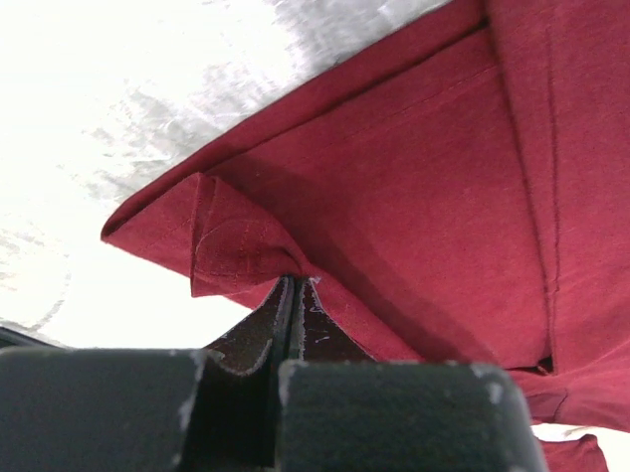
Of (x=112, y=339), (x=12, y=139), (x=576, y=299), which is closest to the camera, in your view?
(x=12, y=139)

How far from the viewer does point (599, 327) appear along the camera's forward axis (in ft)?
0.876

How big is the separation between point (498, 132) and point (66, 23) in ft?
0.476

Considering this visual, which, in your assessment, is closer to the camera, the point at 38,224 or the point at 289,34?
the point at 289,34

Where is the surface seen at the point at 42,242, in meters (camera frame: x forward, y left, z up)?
(0.189, 0.134, -0.003)

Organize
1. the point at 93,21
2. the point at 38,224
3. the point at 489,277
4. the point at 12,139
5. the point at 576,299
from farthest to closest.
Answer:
the point at 576,299, the point at 489,277, the point at 38,224, the point at 12,139, the point at 93,21

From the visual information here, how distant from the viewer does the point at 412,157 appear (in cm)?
15.3

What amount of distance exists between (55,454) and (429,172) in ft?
0.500

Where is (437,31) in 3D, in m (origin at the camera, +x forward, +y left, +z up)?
(0.116, -0.036, 0.061)

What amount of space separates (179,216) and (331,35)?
3.75 inches

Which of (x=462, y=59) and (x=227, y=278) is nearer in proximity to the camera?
(x=462, y=59)

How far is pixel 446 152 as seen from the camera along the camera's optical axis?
151mm

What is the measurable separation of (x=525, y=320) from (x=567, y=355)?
5.6cm

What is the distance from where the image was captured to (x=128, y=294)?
23.2cm

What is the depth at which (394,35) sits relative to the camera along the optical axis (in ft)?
0.379

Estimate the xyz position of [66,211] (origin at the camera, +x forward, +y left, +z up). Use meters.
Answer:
(0.172, 0.111, 0.011)

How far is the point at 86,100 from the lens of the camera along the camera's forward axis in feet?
0.423

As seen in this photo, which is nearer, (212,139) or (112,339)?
(212,139)

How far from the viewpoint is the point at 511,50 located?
0.384 ft

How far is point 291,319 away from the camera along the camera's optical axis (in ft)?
0.339

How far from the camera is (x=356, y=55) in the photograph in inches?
4.74

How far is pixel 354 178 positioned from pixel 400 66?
0.159 feet
